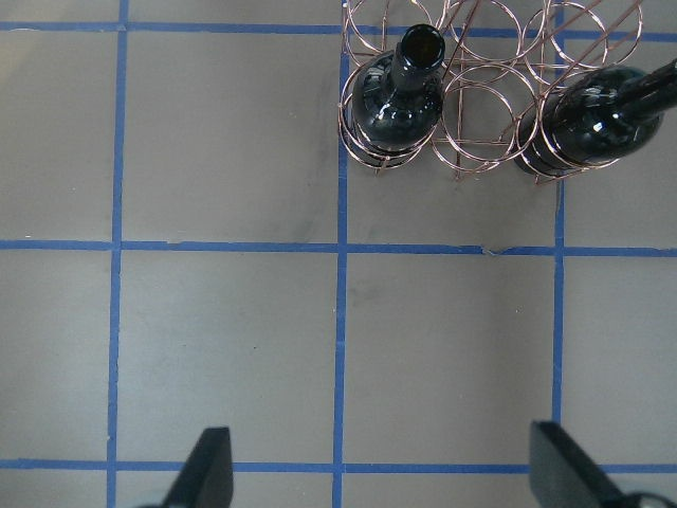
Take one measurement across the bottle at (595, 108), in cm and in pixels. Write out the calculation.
True span ≈ 6.8 cm
Endpoints: (586, 76), (610, 161)
Apparent span = √((610 - 586)² + (161 - 76)²) = 88 px
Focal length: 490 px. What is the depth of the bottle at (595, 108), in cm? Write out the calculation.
Depth = focal length · true span / apparent span = 490 · 6.8 / 88 = 37.9 cm
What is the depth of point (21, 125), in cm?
52.8
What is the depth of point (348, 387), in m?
0.532
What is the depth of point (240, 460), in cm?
53.0
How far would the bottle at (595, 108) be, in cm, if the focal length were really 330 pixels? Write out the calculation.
Depth = focal length · true span / apparent span = 330 · 6.8 / 88 = 25.5 cm
